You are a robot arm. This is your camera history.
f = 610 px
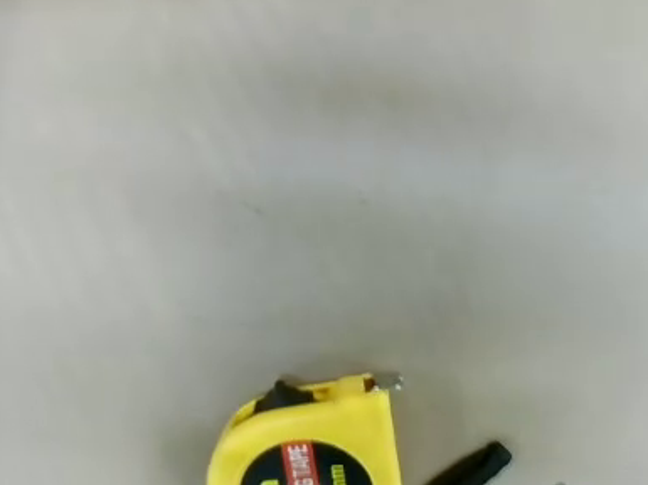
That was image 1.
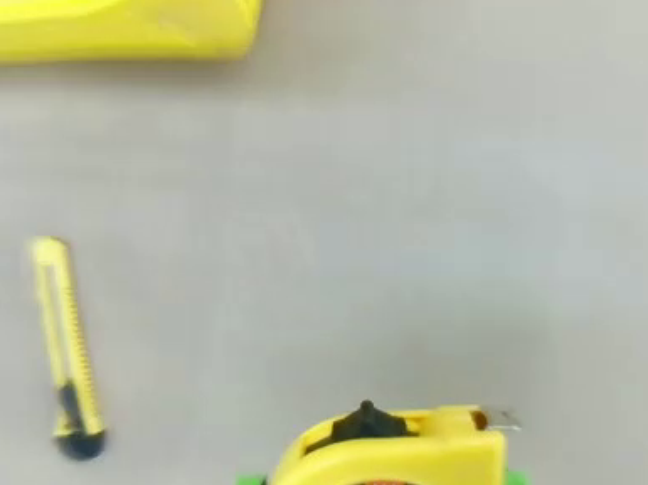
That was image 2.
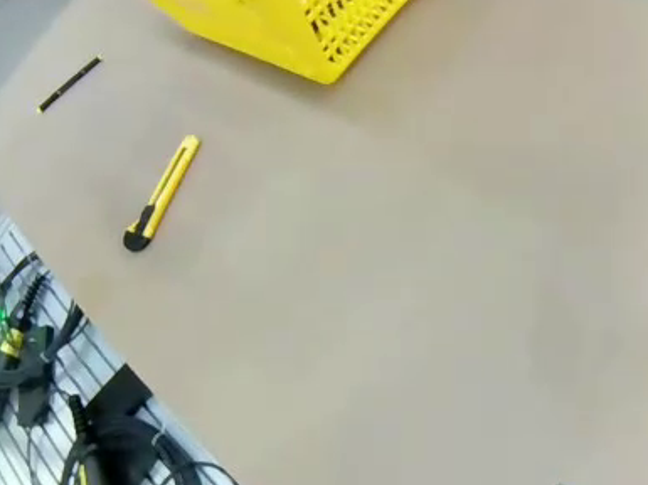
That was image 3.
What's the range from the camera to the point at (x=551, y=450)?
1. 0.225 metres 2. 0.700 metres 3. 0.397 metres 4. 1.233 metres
3
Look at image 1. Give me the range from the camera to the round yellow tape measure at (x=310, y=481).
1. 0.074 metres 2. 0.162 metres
2
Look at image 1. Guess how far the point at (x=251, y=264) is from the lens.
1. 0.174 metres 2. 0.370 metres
1
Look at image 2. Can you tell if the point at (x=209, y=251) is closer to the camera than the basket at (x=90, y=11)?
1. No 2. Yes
1
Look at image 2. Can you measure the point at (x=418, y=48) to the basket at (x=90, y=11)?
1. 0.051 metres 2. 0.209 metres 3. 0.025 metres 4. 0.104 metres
2
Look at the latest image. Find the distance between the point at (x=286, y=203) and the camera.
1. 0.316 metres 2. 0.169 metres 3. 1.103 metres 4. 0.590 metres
4
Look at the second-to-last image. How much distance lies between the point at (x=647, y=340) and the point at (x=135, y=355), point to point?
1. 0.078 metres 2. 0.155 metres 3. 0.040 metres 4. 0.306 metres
4
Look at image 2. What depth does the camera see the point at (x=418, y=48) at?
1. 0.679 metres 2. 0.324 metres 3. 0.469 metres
2
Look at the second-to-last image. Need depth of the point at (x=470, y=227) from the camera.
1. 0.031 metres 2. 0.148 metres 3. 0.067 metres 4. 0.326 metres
4
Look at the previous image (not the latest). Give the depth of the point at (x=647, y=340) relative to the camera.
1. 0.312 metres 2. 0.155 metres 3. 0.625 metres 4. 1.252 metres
1
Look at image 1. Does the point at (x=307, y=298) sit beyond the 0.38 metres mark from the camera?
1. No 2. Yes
1
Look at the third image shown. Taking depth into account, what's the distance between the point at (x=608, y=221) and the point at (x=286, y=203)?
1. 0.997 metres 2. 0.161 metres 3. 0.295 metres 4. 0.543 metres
3
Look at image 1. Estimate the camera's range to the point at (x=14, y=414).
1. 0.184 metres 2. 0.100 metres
1
